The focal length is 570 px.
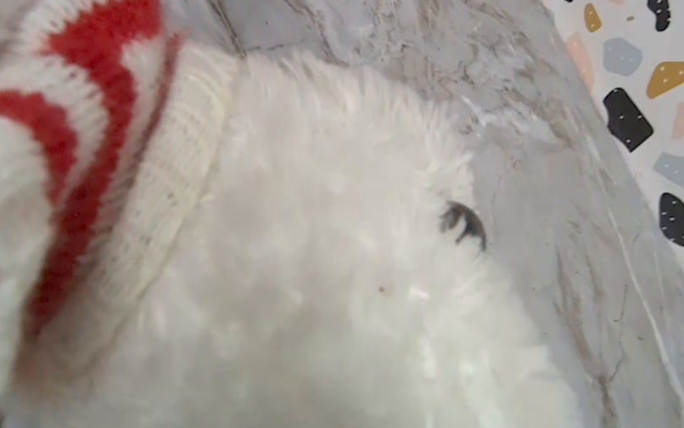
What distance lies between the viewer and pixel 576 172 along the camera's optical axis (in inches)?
17.68

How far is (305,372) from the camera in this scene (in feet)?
0.31

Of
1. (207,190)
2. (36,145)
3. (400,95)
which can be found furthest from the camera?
(400,95)

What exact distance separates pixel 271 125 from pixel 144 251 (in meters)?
0.04

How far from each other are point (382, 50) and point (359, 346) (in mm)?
283

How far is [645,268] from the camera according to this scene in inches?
18.03

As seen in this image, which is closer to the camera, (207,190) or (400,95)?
(207,190)

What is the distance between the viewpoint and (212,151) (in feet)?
0.36

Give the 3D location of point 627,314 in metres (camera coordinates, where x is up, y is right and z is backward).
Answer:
(-0.067, 0.204, -0.410)

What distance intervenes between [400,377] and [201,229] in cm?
4.2

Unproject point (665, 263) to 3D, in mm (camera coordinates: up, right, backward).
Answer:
(-39, 275, -485)

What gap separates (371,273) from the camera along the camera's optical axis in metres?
0.11

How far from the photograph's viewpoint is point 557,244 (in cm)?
39.2

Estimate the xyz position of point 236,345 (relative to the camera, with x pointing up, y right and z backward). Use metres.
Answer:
(-0.020, -0.017, -0.095)

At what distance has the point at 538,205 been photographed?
396 millimetres

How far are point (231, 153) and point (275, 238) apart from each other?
1.9 centimetres

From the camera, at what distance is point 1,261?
0.07m

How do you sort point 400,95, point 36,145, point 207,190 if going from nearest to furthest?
point 36,145 < point 207,190 < point 400,95

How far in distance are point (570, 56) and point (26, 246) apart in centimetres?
54.9

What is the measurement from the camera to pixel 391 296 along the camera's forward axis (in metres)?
0.10

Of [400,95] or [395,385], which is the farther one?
[400,95]

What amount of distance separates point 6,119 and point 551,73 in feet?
1.60

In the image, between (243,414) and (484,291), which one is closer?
(243,414)
